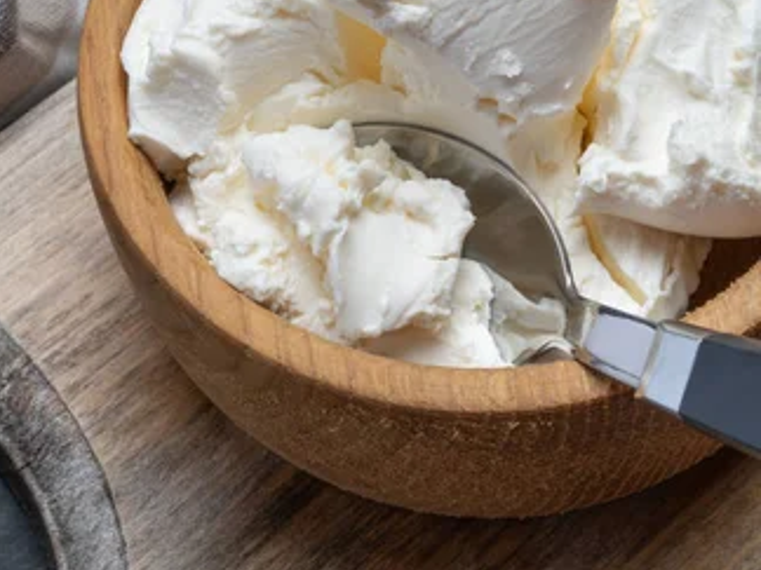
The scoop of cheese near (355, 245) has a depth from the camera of 17.1 inches.
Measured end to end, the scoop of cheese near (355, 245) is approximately 2.5 inches.
